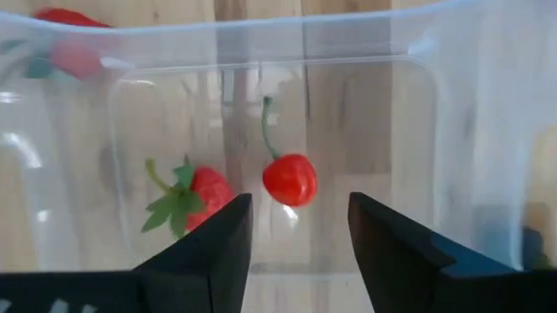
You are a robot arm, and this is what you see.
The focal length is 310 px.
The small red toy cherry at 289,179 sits 16cm from the camera.
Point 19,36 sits 16cm from the camera.
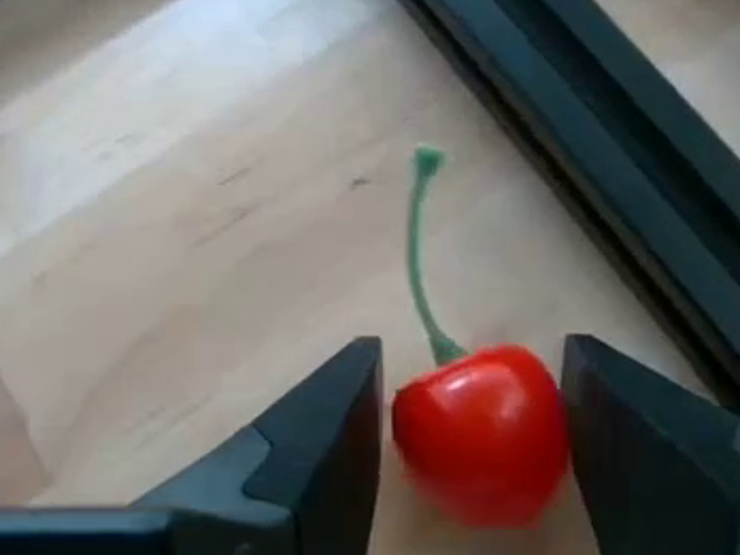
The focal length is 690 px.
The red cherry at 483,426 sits 10cm from the camera.
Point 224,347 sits 13cm from the camera.
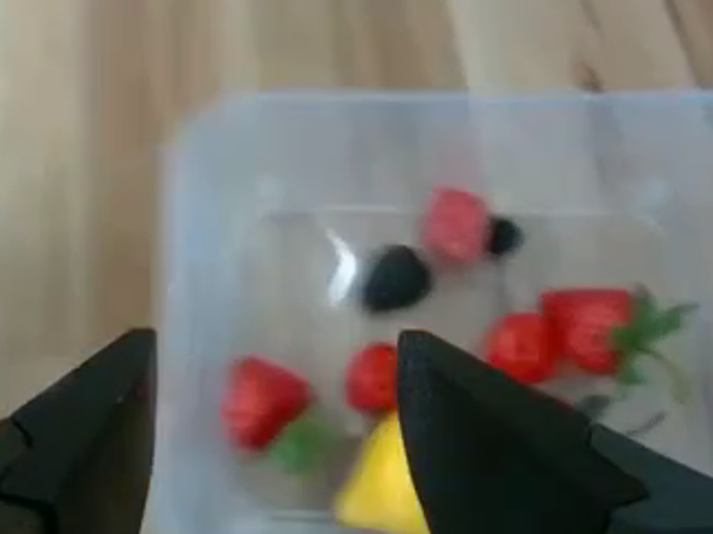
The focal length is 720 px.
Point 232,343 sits 27cm from the camera.
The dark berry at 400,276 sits 26cm from the camera.
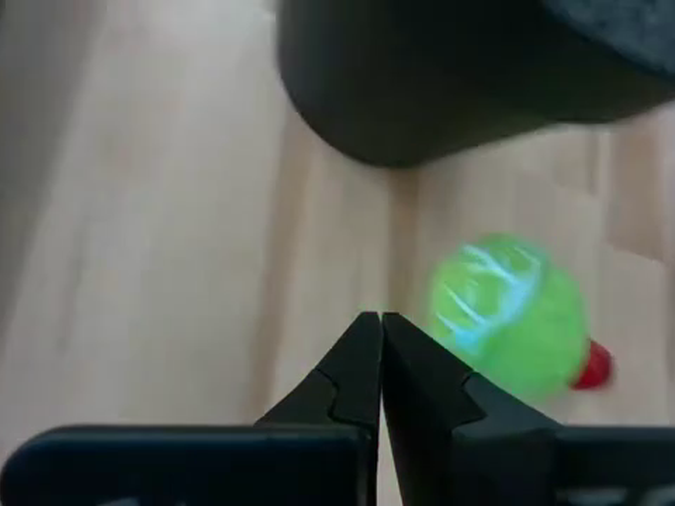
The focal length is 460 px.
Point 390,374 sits 9cm from the camera.
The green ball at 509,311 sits 15cm from the camera.
